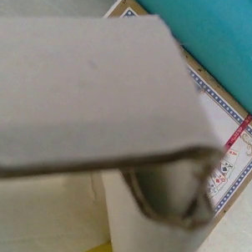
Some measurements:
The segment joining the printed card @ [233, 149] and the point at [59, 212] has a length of 7.7 cm.
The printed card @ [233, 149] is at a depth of 13.5 cm.
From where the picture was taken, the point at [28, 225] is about 13.4 cm away.
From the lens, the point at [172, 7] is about 11.6 cm away.
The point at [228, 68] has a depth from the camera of 12.4 cm.
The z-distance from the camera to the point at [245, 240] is 16.1 cm.
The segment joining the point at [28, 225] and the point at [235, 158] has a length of 9.0 cm.
